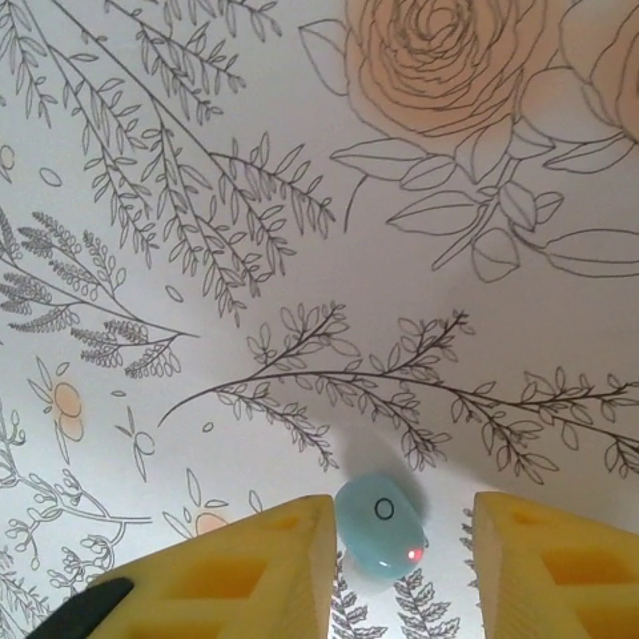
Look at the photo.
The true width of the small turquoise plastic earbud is 16 mm.
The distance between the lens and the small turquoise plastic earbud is 105 mm.
